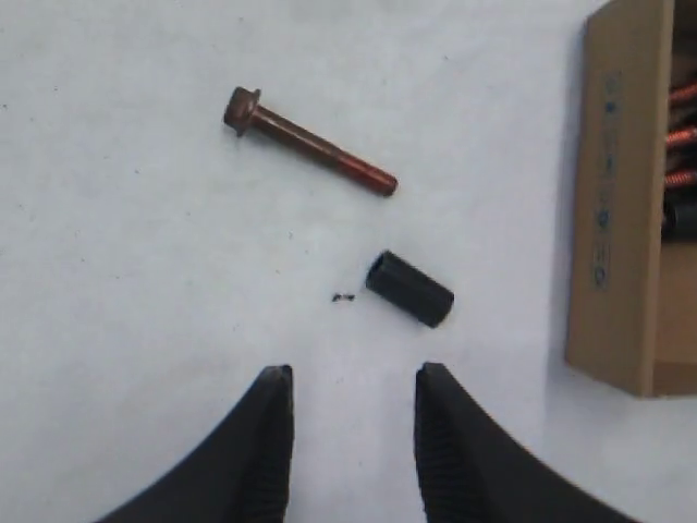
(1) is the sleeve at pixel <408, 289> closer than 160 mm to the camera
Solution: No
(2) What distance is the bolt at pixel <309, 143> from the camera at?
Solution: 212 mm
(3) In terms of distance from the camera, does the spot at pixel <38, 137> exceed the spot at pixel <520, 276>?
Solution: No
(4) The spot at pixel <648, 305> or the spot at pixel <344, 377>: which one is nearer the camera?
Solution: The spot at pixel <648, 305>
